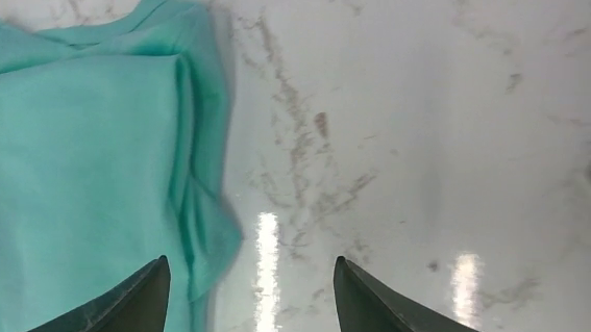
Input: Is the closest approach of the TCP's axis to the cloth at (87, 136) within 50 millimeters? Reply YES or NO.
Output: NO
Input: Tool tip moves 200 millimeters along its heading. Still short of the cloth afterwards? Reply YES or NO.
Output: NO
